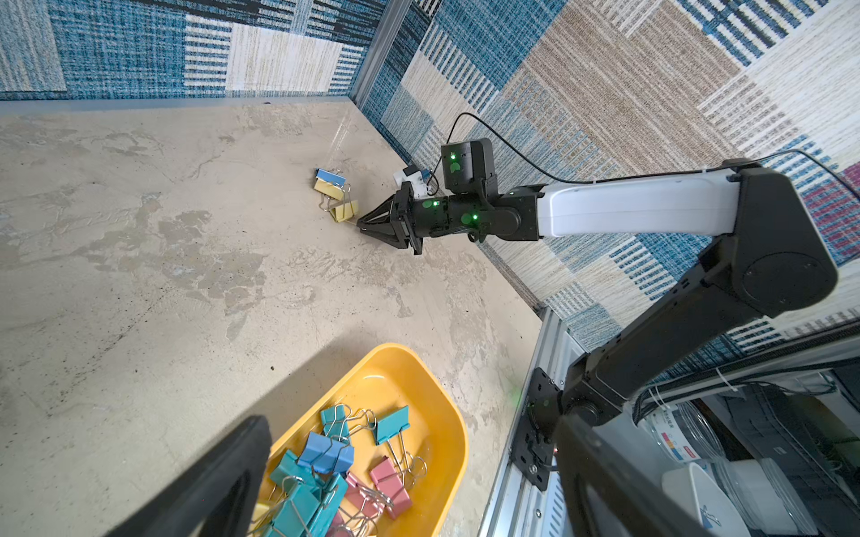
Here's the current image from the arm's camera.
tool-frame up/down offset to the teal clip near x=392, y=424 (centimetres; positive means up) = -24.8
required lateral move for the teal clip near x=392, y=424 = left
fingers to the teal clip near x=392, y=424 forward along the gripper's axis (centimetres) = 18.3
